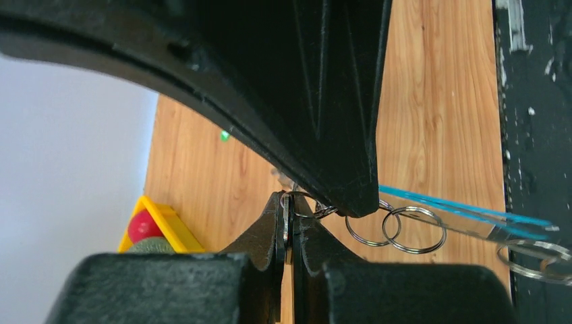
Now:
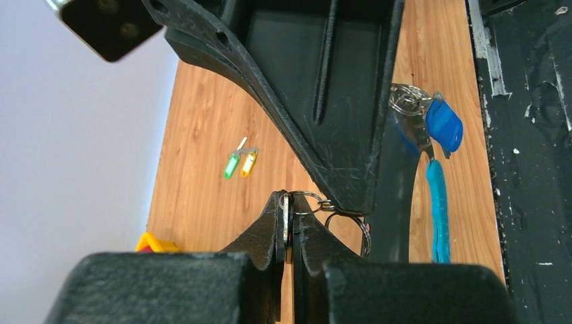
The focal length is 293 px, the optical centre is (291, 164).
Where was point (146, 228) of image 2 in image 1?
[143, 191]
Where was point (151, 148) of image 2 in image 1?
[145, 110]
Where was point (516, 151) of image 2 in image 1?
[531, 111]
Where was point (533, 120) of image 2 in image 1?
[554, 77]
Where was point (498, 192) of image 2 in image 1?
[508, 156]
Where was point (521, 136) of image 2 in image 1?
[538, 94]
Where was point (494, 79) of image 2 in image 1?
[514, 32]
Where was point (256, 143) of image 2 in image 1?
hidden
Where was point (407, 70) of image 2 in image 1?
[418, 23]
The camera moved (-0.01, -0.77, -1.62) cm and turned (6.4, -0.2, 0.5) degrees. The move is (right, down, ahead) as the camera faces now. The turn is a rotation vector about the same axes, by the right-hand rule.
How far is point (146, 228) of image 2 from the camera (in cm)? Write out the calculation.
Match in image 1: (143, 191)
Lens distortion: small
Without the rotation = (143, 191) rotated by (-6.4, 0.2, -0.5) degrees = (142, 226)
Disparity in x = 142 − 146 = -4 px, too small to triangulate
Depth by eye ≈ 70.8 cm
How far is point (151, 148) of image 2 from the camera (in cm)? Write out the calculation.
Match in image 1: (145, 110)
Lens distortion: small
Without the rotation = (145, 110) rotated by (-6.4, 0.2, -0.5) degrees = (148, 145)
Disparity in x = 148 − 151 = -3 px, too small to triangulate
Depth by eye ≈ 76.7 cm
